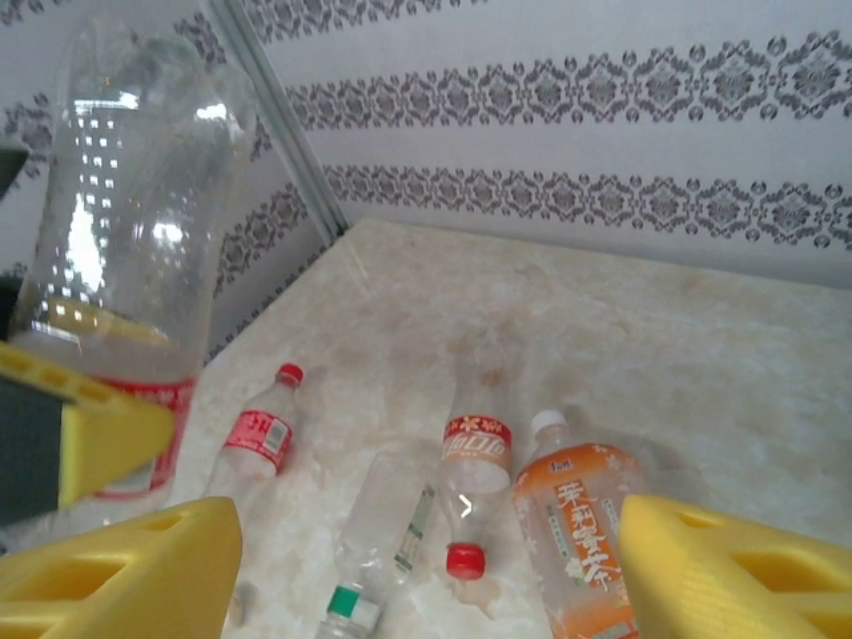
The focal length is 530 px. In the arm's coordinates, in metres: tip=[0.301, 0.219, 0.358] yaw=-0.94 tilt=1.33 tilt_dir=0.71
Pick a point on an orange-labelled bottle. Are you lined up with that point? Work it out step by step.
Orange-labelled bottle: at (579, 526)
Where the gripper would land, going straight down: below the image
Gap right in the image: about 0.023 m
Gap up in the image: about 0.132 m
Image right, in the arm's axes = (cos(yaw), sin(yaw)) = (cos(-0.94), sin(-0.94)) = (0.590, -0.808)
Image up, in the arm's axes = (-sin(yaw), cos(yaw)) = (0.808, 0.590)
Move = gap right * image right + gap up * image up = 0.023 * (0.590, -0.808) + 0.132 * (0.808, 0.590) = (0.120, 0.059) m
Goal = tip + move = (0.301, 0.219) + (0.120, 0.059) = (0.421, 0.278) m
Distance to move = sqrt(0.120^2 + 0.059^2) = 0.134 m
Lined up (within 0.02 m)? 0.134 >= 0.02, so no
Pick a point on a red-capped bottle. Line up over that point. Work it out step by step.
Red-capped bottle: at (475, 486)
Where the gripper would land, going straight down: below the image
Gap right in the image: about -0.053 m
Gap up in the image: about 0.200 m
Image right, in the arm's axes = (cos(yaw), sin(yaw)) = (cos(-0.94), sin(-0.94)) = (0.590, -0.808)
Image up, in the arm's axes = (-sin(yaw), cos(yaw)) = (0.808, 0.590)
Move = gap right * image right + gap up * image up = -0.053 * (0.590, -0.808) + 0.200 * (0.808, 0.590) = (0.130, 0.161) m
Goal = tip + move = (0.301, 0.219) + (0.130, 0.161) = (0.431, 0.380) m
Distance to move = sqrt(0.130^2 + 0.161^2) = 0.207 m
Lined up before moving (within 0.02 m)? 0.207 >= 0.02, so no
